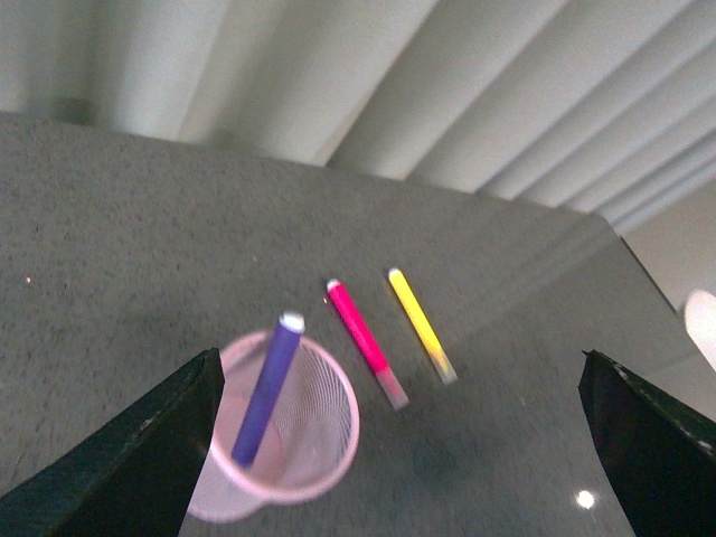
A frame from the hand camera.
- Quick one: left or right to line the gripper up with the cup @ (280, 448)?
= left
- To reach the cup @ (280, 448), does the gripper need to move down or up in the image?
= down
- Is the cup @ (280, 448) down or up from the pink pen @ (364, 339) as it appears in the image?
= down
